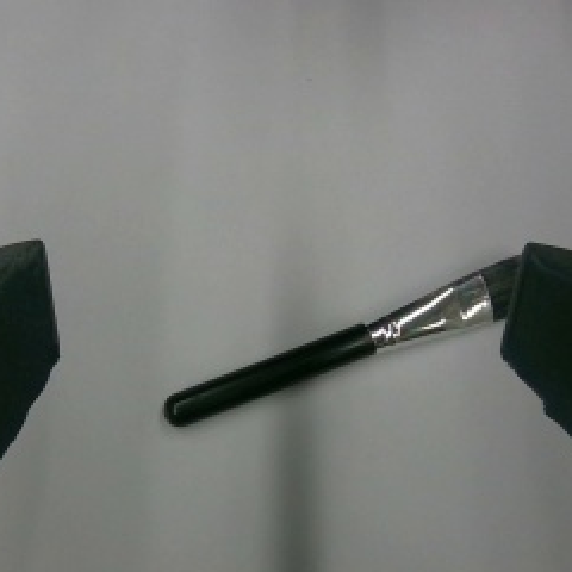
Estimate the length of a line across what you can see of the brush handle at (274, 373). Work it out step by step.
Actual span ≈ 7.5 cm
Edges: (165, 415), (370, 337)
Span in the image = √((370 − 165)² + (415 − 337)²) = 219 px
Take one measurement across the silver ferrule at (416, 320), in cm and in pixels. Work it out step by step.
Actual span ≈ 4.3 cm
Edges: (373, 335), (486, 298)
Span in the image = √((486 − 373)² + (335 − 298)²) = 119 px
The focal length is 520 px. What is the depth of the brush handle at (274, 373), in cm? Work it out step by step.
Distance from the camera = focal length × actual span ÷ span in the image = 520 × 7.5 ÷ 219 = 17.8 cm
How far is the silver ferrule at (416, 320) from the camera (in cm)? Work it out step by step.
Distance from the camera = focal length × actual span ÷ span in the image = 520 × 4.3 ÷ 119 = 18.8 cm
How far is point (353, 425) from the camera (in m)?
0.178
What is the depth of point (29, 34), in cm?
23.2
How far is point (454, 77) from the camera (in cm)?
21.7
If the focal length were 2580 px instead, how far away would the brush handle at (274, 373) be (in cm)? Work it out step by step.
Distance from the camera = focal length × actual span ÷ span in the image = 2580 × 7.5 ÷ 219 = 88.4 cm
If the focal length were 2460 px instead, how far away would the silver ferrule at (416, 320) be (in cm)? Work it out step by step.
Distance from the camera = focal length × actual span ÷ span in the image = 2460 × 4.3 ÷ 119 = 88.9 cm
